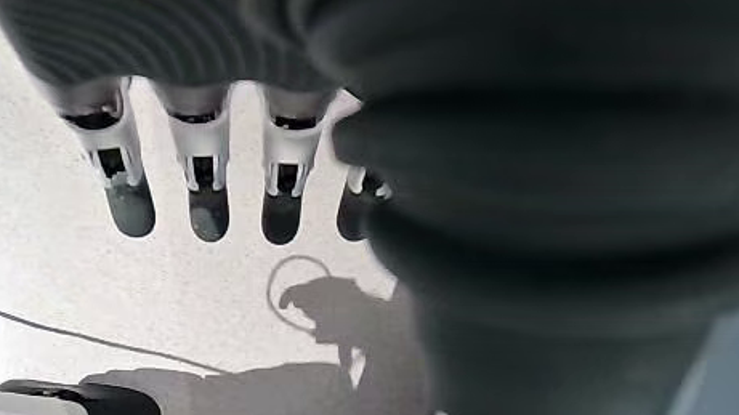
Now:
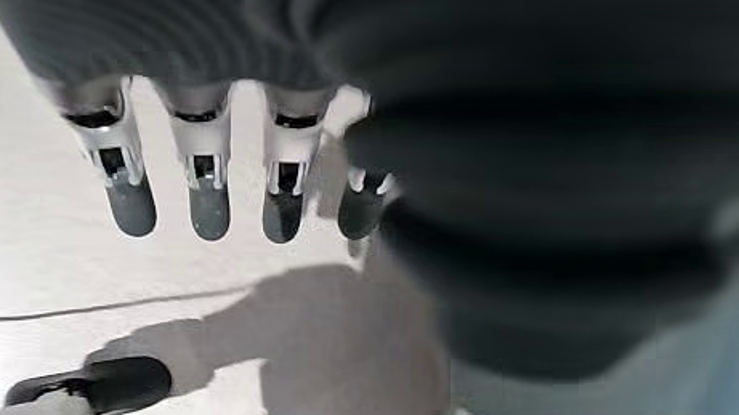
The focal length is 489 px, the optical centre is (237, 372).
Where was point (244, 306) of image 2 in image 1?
[245, 374]
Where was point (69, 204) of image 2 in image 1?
[114, 237]
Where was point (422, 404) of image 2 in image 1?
out of view
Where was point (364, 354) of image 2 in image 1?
out of view
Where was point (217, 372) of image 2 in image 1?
out of view
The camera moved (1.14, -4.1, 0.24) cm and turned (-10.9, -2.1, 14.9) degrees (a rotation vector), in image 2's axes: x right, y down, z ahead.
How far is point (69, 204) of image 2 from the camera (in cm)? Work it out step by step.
Same point in image 1: (114, 237)
Lens distortion: small
With the camera's turn undone = (114, 237) rotated by (10.9, 2.1, -14.9) degrees = (80, 170)
Disparity in y = 170 − 204 = -34 px
Pixels from centre = 170 − 372 = -202 px
Depth = (focal length × move down − pixels from centre × move ahead) / disparity = (489 × (-4.1) − (-202) × 0.24) / (-34) = (-2004.9 − (-48.48)) / (-34) = -1956.42 / (-34) = 57.5 cm
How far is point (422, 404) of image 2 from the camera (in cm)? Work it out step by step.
Same point in image 1: out of view, so can't triangulate
Depth by eye ≈ 70.4 cm
